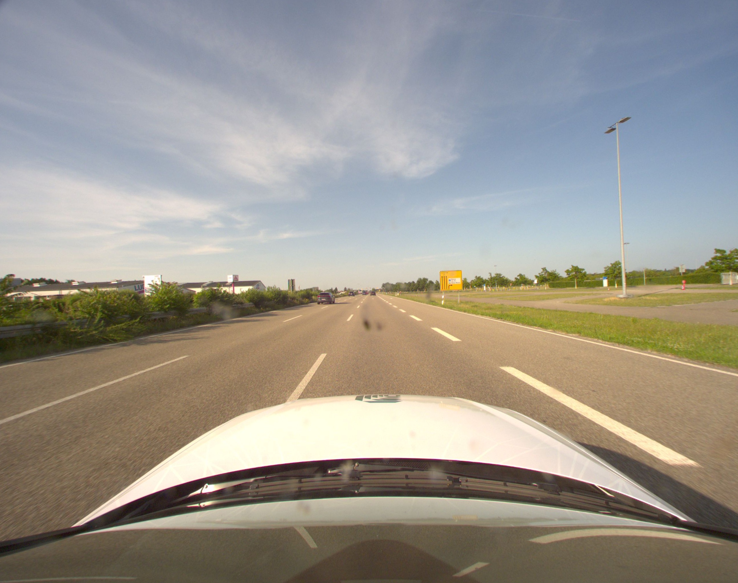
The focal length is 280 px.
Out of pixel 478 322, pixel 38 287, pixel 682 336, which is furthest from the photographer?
pixel 38 287

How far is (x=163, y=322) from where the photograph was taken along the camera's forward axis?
13.2 metres

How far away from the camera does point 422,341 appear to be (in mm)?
8456

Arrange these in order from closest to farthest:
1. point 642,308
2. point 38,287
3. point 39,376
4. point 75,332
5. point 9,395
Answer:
point 9,395
point 39,376
point 75,332
point 642,308
point 38,287

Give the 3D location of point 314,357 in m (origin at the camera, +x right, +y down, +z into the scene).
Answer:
(-1.38, 1.56, 6.41)

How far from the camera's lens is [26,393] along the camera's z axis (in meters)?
4.51

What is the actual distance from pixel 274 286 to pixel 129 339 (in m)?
20.3

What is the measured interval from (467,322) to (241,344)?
986 centimetres

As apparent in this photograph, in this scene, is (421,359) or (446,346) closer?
(421,359)

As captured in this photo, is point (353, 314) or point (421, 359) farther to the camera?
point (353, 314)

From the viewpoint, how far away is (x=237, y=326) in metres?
13.5

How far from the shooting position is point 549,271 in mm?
77005

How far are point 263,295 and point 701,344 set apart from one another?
25434 millimetres

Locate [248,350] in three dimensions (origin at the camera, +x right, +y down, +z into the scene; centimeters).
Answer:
(-338, 162, 744)

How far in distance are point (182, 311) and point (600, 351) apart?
17.0 meters

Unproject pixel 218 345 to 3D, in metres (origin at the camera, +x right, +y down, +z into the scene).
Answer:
(-4.69, 1.67, 8.33)

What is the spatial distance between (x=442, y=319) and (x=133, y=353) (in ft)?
41.3

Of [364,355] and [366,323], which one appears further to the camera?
[366,323]

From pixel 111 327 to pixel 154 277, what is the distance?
186 feet

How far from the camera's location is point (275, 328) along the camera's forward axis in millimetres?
12213

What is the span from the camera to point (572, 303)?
31235 millimetres

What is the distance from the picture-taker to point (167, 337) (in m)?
10.2

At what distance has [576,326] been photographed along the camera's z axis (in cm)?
1013
